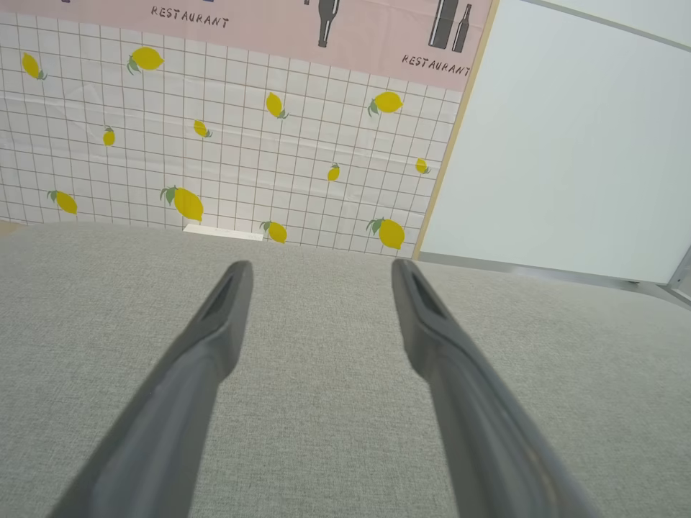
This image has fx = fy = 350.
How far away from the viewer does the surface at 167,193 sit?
Looking through the camera, the surface at 167,193 is about 90.7 cm away.
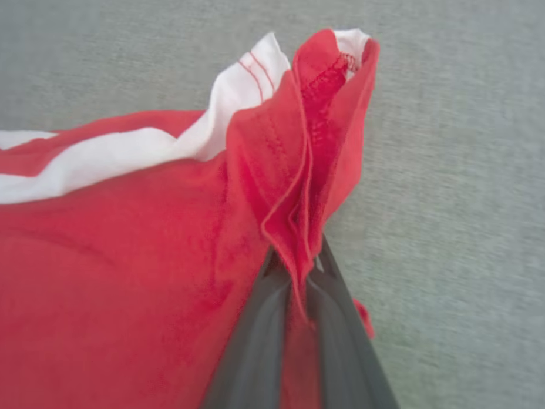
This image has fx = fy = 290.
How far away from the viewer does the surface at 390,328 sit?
Looking through the camera, the surface at 390,328 is about 12.2 cm away.
